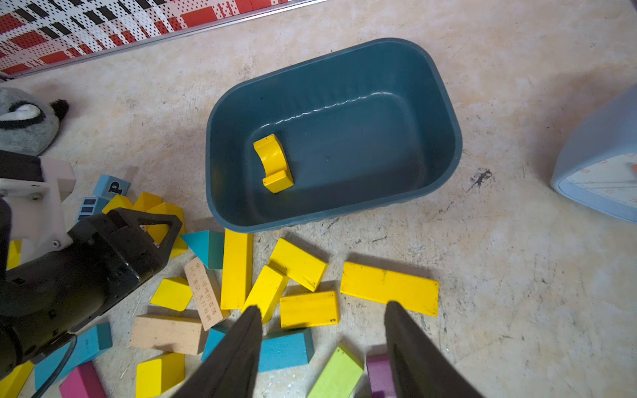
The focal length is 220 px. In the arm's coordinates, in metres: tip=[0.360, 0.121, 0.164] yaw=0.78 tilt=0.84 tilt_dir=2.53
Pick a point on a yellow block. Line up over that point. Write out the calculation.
Yellow block: pixel (372, 284)
Where the gripper would land: (350, 301)
Error right in the image ≈ 0.023 m
Error up in the image ≈ 0.016 m
Image right, in the arm's axes = (cos(yaw), sin(yaw)) = (cos(0.78), sin(0.78)) = (0.711, 0.703)
Image up, in the arm's axes = (-sin(yaw), cos(yaw)) = (-0.703, 0.711)
Move = error right · image right + error up · image up = 0.023 · (0.711, 0.703) + 0.016 · (-0.703, 0.711) = (0.005, 0.028) m
Goal = tip + move = (0.360, 0.121) + (0.005, 0.028) = (0.365, 0.149) m
Distance to move = √(0.005² + 0.028²) = 0.028 m
Lined up to begin with (within 0.02 m)? 0.028 ≥ 0.02, so no
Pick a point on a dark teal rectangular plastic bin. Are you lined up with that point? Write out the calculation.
Dark teal rectangular plastic bin: pixel (357, 111)
Where the gripper would land: (350, 301)
Error right in the image ≈ 0.018 m
Error up in the image ≈ 0.212 m
Image right, in the arm's axes = (cos(yaw), sin(yaw)) = (cos(0.78), sin(0.78)) = (0.711, 0.703)
Image up, in the arm's axes = (-sin(yaw), cos(yaw)) = (-0.703, 0.711)
Move = error right · image right + error up · image up = 0.018 · (0.711, 0.703) + 0.212 · (-0.703, 0.711) = (-0.136, 0.163) m
Goal = tip + move = (0.360, 0.121) + (-0.136, 0.163) = (0.224, 0.284) m
Distance to move = √((-0.136)² + 0.163²) = 0.212 m
Lined up (within 0.02 m)? 0.212 ≥ 0.02, so no
